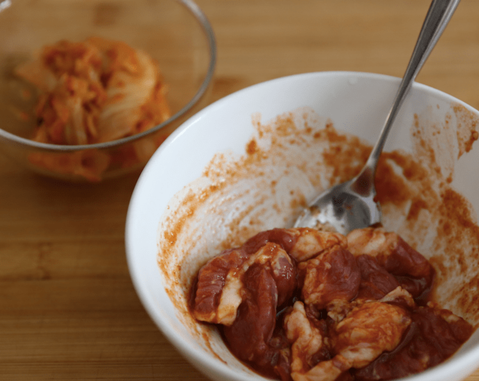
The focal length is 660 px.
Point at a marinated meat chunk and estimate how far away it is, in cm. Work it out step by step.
Pixel: (232, 281)
Edge pixels: (194, 302), (289, 258)
Size in the image = √((289 − 194)² + (302 − 258)²) = 105 px
Real size ≈ 4.3 cm
Distance = focal length × real size / size in the image = 660 × 4.3 / 105 = 27.0 cm
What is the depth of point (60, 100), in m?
0.345
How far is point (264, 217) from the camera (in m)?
0.319
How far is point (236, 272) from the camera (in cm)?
27.3
